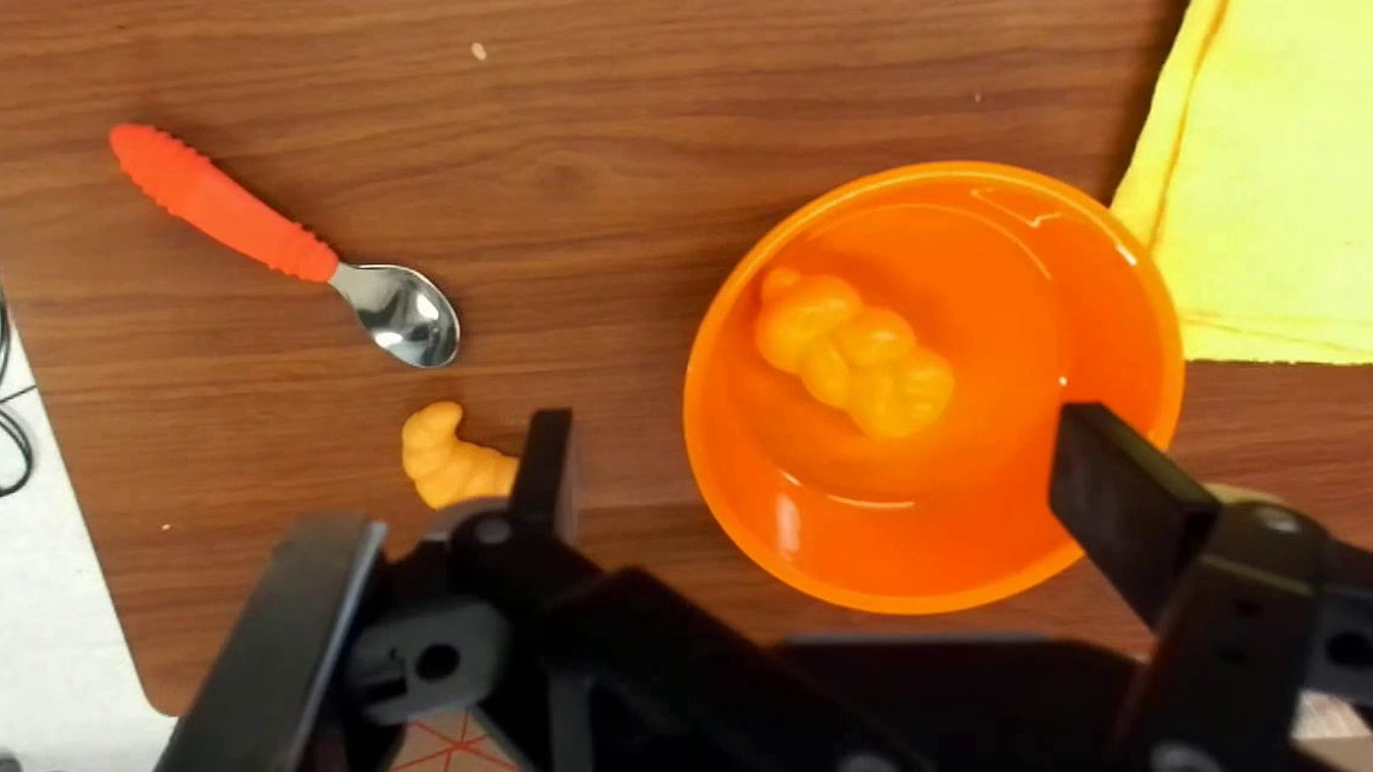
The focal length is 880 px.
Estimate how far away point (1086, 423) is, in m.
0.15
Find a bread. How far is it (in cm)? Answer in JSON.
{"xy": [856, 358], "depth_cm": 31.3}
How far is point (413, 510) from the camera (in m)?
0.35
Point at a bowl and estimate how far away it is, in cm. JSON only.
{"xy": [1017, 351], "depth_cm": 32.8}
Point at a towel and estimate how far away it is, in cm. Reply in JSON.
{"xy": [1319, 148], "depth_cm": 29.7}
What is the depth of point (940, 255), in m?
0.32
